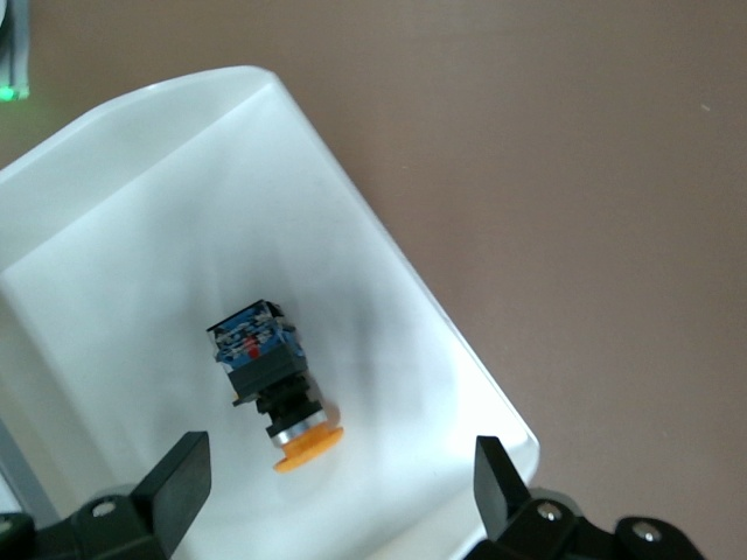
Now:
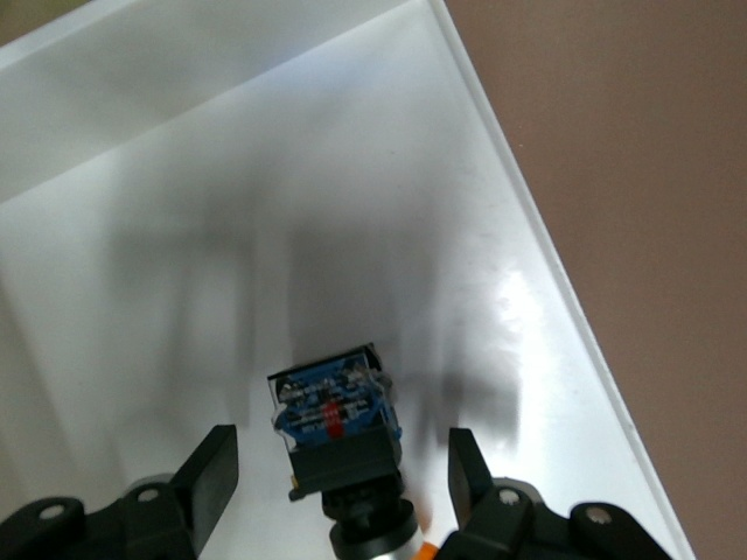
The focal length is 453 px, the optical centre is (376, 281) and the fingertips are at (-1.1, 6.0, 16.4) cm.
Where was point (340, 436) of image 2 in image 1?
[257, 356]
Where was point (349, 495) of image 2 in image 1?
[269, 392]
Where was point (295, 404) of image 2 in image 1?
[227, 342]
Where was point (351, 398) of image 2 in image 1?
[260, 330]
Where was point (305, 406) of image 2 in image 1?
[232, 342]
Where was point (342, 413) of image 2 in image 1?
[256, 341]
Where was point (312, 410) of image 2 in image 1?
[237, 343]
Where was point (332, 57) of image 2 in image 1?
[219, 131]
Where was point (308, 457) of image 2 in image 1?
[239, 373]
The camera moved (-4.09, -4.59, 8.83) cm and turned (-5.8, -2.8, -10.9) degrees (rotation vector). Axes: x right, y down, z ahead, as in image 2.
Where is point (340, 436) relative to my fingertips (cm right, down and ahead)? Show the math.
Same point in image 1: (257, 356)
Lens distortion: small
With the camera's turn undone = (257, 356) rotated by (5.8, 2.8, 10.9) degrees = (274, 288)
Shift in y = 288 − 436 = -148 px
Pixels from centre = 288 − 281 = 7 px
Depth = (focal length × move down − pixels from centre × move ahead) / shift = (453 × (-4.59) − 7 × 8.83) / (-148) = (-2079.27 − 61.81) / (-148) = -2141.08 / (-148) = 14.5 cm
Right of the camera = (x − centre x) × depth / focal length = (340 − 376) × 14.5 / 453 = -1.2 cm
Down from the camera = (y − centre y) × depth / focal length = (436 − 281) × 14.5 / 453 = 5.0 cm
From the fingertips = (right, down, depth) − fingertips = (-1.2, 5.0, 14.5) − (-1.1, 6.0, 16.4) = (-0.1, -1.0, -1.9) cm
If I closed now, would that point be between the fingertips? maybe
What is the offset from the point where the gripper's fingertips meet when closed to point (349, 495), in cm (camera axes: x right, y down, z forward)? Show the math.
Same point in image 1: (269, 392)
Lens distortion: small
With the camera's turn undone = (269, 392) rotated by (5.8, 2.8, 10.9) degrees = (279, 324)
Shift in y = 324 − 495 = -171 px
Pixels from centre = 324 − 281 = 43 px
Depth = (focal length × move down − pixels from centre × move ahead) / shift = (453 × (-4.59) − 43 × 8.83) / (-171) = (-2079.27 − 379.69) / (-171) = -2458.96 / (-171) = 14.4 cm
Right of the camera = (x − centre x) × depth / focal length = (349 − 376) × 14.4 / 453 = -0.9 cm
Down from the camera = (y − centre y) × depth / focal length = (495 − 281) × 14.4 / 453 = 6.8 cm
From the fingertips = (right, down, depth) − fingertips = (-0.9, 6.8, 14.4) − (-1.1, 6.0, 16.4) = (0.2, 0.8, -2.0) cm
If I closed now, would that point be between the fingertips? yes
